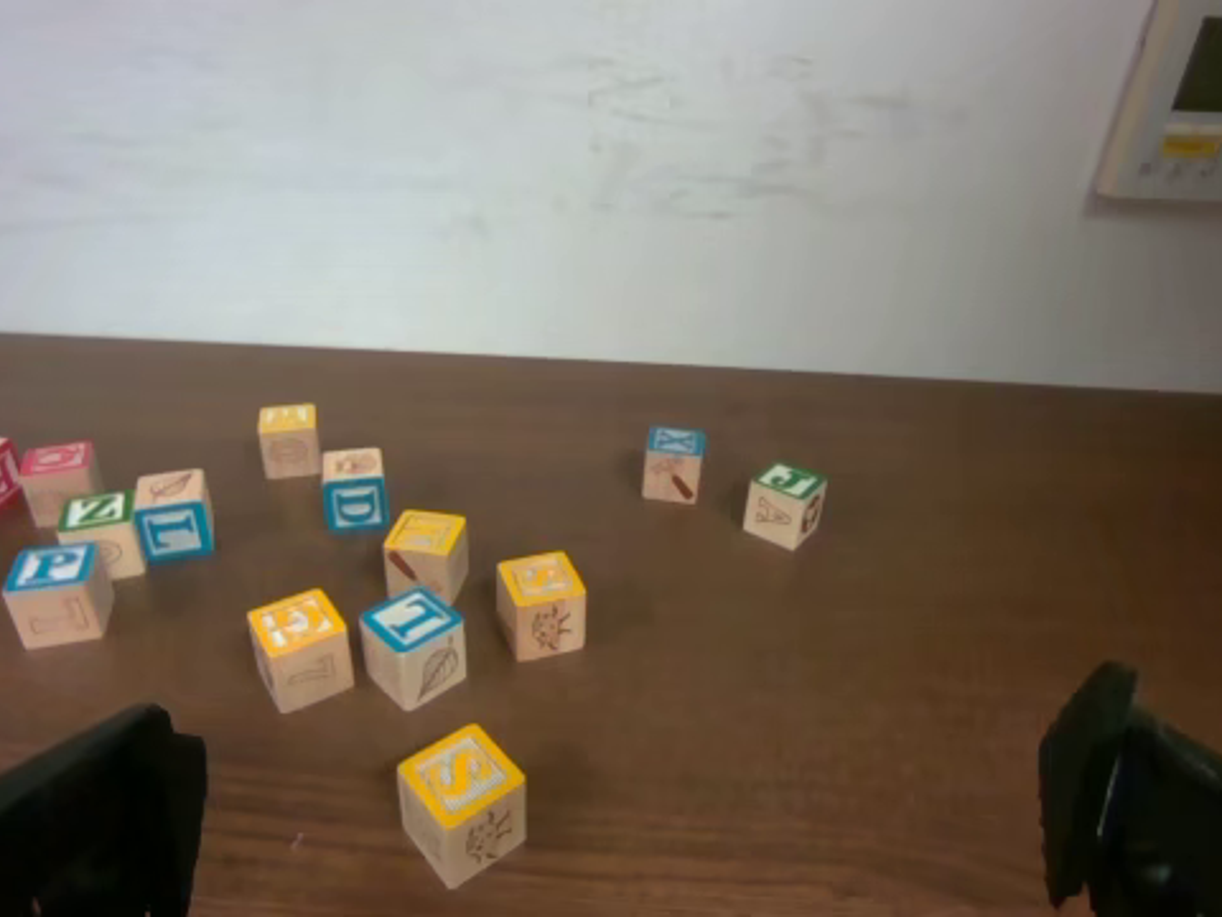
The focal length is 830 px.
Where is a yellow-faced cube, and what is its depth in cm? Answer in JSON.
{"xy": [462, 780], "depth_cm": 25.7}
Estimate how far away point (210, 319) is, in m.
0.633
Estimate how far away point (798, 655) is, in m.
0.361
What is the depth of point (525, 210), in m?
0.584
